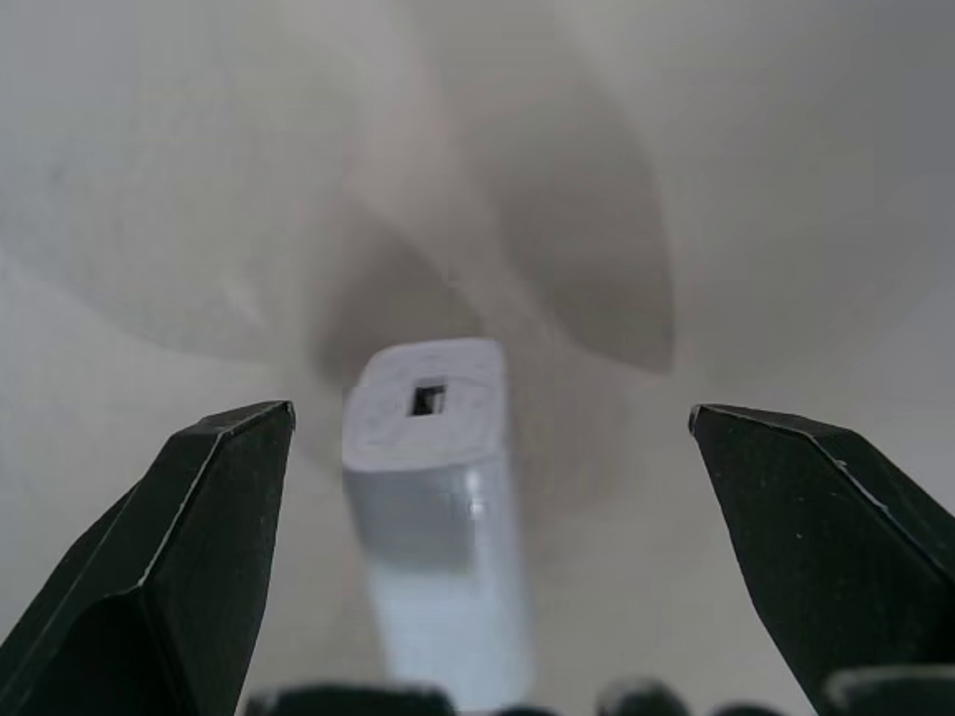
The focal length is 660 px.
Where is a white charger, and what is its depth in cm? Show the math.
Pixel: (434, 512)
Edge pixels: (358, 535), (517, 520)
Size in pixels = sqrt((517 - 358)^2 + (535 - 520)^2) = 160 px
Actual size ≈ 2.3 cm
Distance from the camera = focal length * actual size / size in pixels = 660 * 2.3 / 160 = 9.5 cm
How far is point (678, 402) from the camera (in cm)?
11.6
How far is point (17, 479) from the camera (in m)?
0.127
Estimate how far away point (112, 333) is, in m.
0.113
